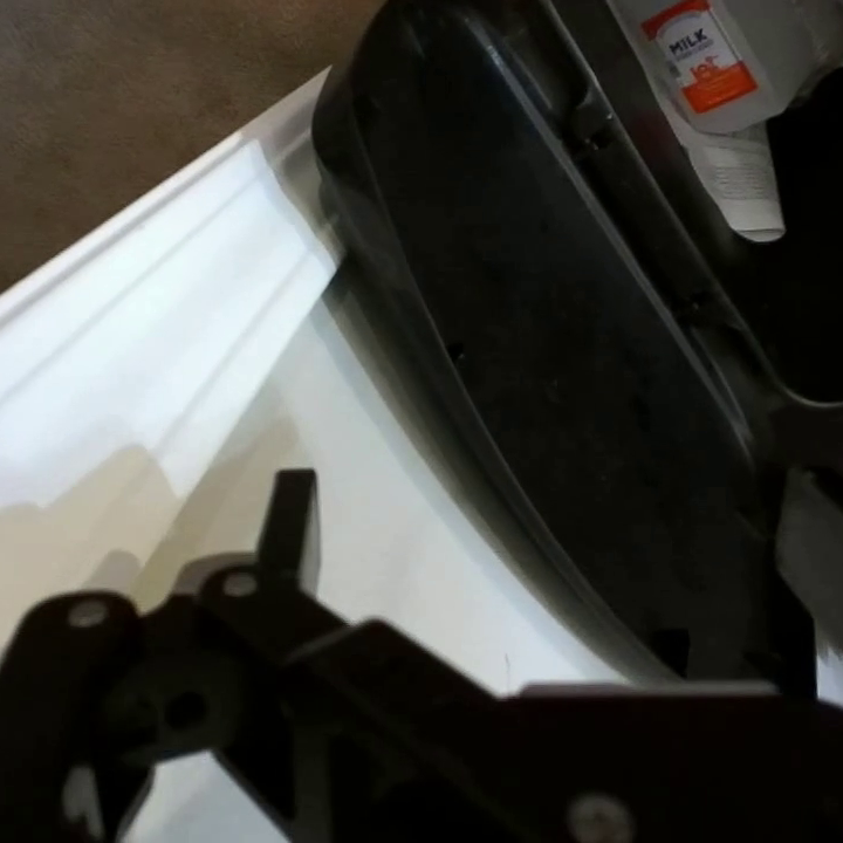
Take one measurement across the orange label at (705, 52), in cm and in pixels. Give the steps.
Physical size ≈ 5.5 cm
Edges: (671, 73), (726, 40)
Size in the image = √((726 − 671)² + (73 − 40)²) = 64 px
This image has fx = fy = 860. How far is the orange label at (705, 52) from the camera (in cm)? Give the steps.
Distance = focal length × physical size / size in the image = 860 × 5.5 / 64 = 73.9 cm
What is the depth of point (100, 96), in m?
1.16
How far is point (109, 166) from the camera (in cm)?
121.2
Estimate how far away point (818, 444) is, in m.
0.65
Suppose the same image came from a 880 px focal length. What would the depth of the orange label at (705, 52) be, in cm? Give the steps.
Distance = focal length × physical size / size in the image = 880 × 5.5 / 64 = 75.6 cm
